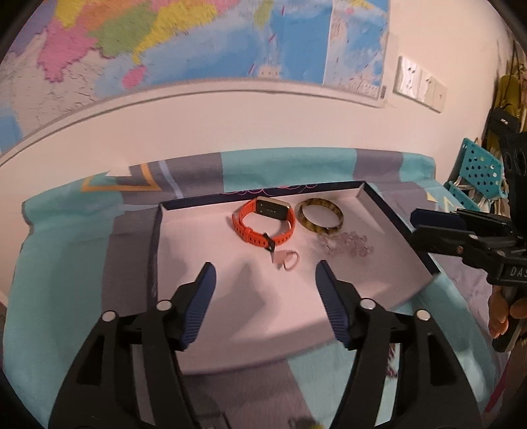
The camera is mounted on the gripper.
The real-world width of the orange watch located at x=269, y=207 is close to 6.8cm.
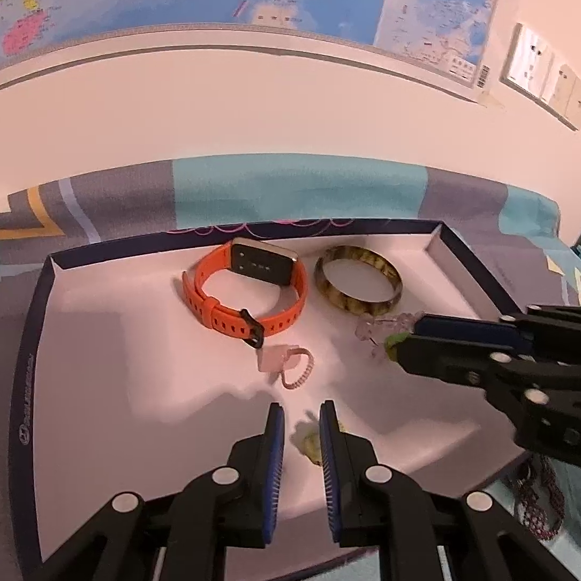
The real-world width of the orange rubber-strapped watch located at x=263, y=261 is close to 6.8cm.
